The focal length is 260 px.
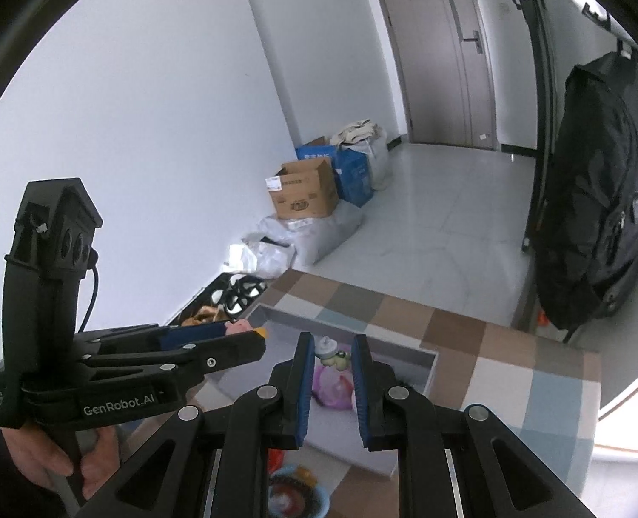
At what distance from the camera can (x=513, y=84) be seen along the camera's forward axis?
4.136ft

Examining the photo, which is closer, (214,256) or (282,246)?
(214,256)

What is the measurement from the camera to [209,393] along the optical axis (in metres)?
0.252

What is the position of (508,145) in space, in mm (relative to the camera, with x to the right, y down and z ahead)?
(1555, -980, 1612)

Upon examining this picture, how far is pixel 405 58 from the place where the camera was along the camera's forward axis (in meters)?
1.689

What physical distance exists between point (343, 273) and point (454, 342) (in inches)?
30.81

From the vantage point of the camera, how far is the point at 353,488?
0.146m

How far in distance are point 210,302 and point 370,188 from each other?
1.002m

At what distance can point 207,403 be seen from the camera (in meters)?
0.240

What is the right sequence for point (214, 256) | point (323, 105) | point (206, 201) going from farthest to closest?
1. point (323, 105)
2. point (214, 256)
3. point (206, 201)

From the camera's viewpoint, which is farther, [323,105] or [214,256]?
[323,105]

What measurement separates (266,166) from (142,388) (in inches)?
47.73

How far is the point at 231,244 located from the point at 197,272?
0.194 m

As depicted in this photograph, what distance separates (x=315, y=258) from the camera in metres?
1.077

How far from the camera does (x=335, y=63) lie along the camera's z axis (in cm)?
135.1

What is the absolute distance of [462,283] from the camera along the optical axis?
0.806 meters

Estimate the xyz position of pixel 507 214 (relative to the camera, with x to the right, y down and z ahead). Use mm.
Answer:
(919, -236, 1034)

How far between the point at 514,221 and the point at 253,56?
1.438m

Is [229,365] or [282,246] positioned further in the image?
[282,246]

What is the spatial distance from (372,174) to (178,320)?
1220mm

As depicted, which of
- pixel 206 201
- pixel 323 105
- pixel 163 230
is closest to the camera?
pixel 163 230

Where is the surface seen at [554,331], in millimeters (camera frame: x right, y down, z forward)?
(691, 204, 514)

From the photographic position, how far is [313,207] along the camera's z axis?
1.113 m
